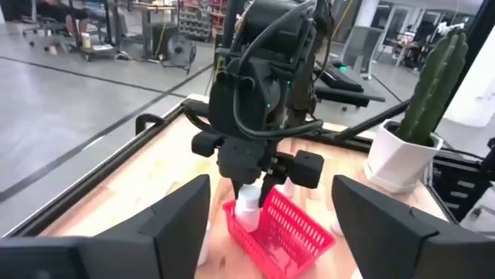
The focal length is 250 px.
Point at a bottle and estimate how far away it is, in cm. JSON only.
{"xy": [246, 210], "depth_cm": 36.5}
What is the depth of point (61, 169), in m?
1.611
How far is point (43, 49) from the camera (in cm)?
325.7
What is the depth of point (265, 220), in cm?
40.8
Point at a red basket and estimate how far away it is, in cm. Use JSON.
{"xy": [289, 240], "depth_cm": 37.5}
